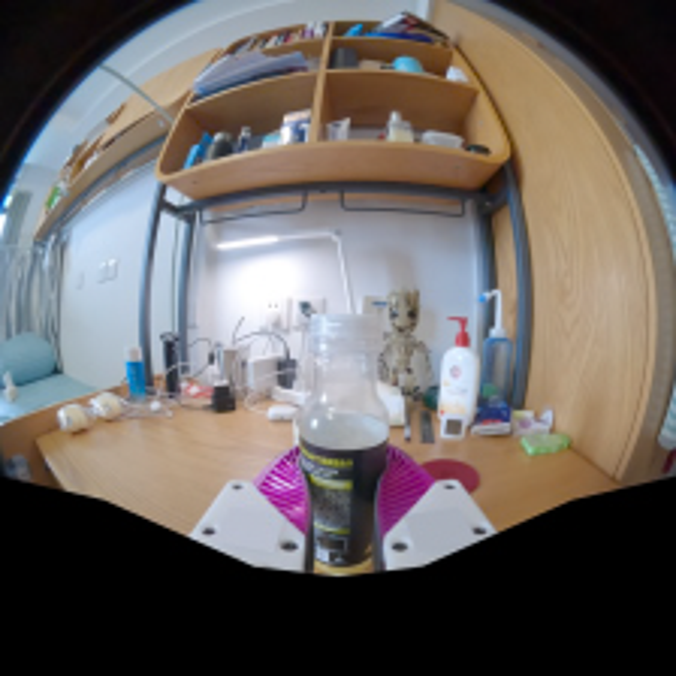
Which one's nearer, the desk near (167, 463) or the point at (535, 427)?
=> the desk near (167, 463)
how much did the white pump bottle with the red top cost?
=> can't tell from the photo
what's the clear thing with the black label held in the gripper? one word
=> bottle
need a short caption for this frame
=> Gripper at a cluttered wooden desk
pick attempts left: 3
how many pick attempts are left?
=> 3 pick attempts
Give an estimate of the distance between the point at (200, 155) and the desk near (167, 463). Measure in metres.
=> approx. 0.668 metres
